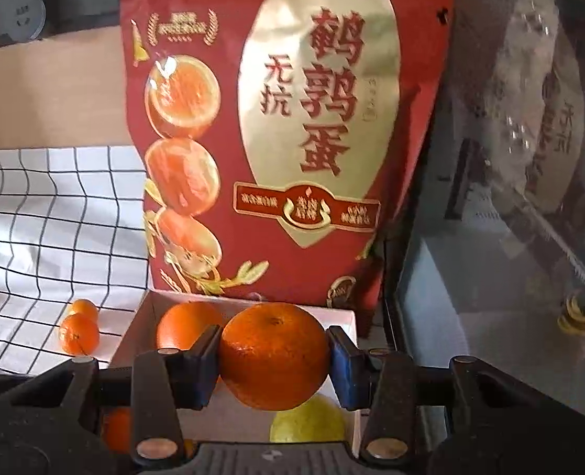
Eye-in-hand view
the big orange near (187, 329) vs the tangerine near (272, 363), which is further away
The big orange, I'd say.
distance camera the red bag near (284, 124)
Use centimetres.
The depth is 28.5 cm.
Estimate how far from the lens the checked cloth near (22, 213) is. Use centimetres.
Roughly 41.5 cm.
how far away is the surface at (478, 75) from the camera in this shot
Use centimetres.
I'd estimate 26.7 cm.
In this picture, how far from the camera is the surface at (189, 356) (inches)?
Estimated at 3.9 in.
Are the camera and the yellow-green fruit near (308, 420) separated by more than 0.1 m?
yes
